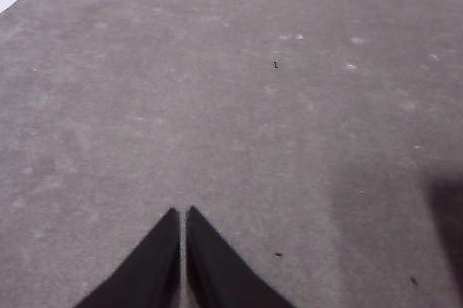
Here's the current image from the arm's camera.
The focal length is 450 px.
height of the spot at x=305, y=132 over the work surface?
About 0 cm
